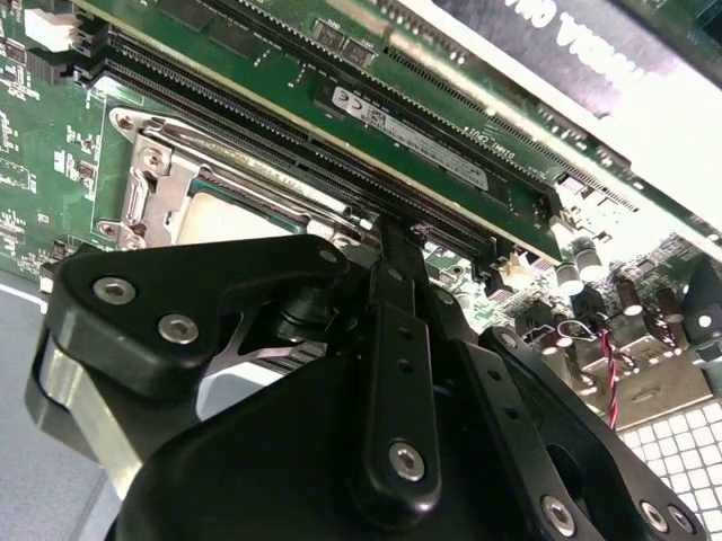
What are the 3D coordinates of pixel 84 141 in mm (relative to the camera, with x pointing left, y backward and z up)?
(93, -149, 43)

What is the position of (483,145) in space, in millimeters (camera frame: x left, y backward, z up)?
(-37, -133, 37)

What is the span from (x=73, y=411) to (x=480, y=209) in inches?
3.77

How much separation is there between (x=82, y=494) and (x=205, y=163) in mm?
144

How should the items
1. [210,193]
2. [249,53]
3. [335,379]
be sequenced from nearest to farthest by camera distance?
[335,379] < [249,53] < [210,193]

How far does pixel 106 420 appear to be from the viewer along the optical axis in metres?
0.065

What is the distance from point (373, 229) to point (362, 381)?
7.6cm

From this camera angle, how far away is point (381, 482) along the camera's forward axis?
0.058m

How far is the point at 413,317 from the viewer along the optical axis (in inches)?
3.89

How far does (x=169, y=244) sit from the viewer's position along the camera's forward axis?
0.170m

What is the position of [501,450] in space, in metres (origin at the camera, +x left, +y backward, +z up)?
(-0.023, -0.072, -0.030)

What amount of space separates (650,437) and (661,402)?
0.045 feet

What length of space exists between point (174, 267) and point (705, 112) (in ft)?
0.268

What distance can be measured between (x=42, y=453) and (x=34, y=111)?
0.134 metres

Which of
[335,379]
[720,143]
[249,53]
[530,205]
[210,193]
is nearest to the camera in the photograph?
[720,143]

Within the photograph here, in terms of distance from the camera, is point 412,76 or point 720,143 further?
point 412,76

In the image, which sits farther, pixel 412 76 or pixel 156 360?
pixel 412 76

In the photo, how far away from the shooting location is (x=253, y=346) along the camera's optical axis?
0.333 feet

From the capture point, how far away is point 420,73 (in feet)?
0.364

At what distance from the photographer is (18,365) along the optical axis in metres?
0.193

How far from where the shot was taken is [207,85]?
0.125 metres

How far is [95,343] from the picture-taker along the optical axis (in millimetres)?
66

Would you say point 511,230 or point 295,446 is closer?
point 295,446
